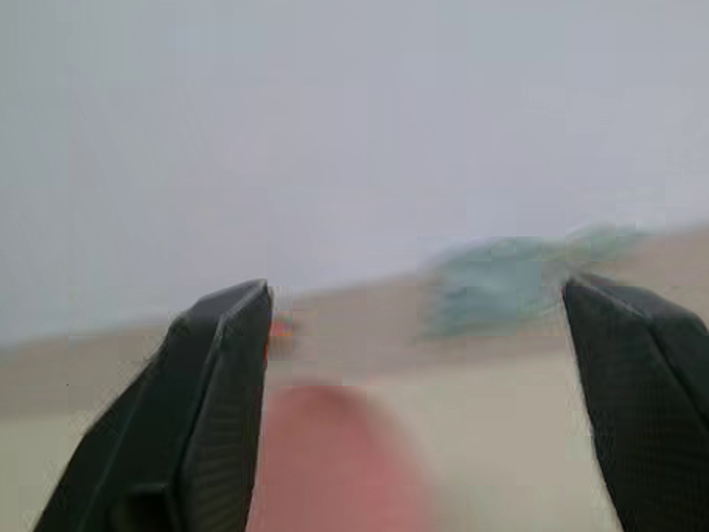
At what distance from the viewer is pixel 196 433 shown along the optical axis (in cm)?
6.3

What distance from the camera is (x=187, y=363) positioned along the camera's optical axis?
0.070 m

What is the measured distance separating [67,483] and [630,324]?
66 millimetres

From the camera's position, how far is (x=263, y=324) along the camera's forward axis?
0.314 ft

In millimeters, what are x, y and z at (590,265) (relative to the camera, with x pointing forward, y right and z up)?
(554, 213, 1)

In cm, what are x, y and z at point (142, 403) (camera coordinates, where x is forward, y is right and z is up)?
(6.6, -2.3, -1.5)

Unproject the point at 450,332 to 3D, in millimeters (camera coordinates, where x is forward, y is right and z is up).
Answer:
(529, 82, -57)

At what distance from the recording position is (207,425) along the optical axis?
0.066 meters

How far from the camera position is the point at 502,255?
1.857 ft

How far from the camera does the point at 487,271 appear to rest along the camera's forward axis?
55.9 centimetres

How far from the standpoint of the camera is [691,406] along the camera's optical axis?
2.51 inches

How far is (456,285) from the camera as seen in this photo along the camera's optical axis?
1.864 feet

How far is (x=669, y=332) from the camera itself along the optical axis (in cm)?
7.3
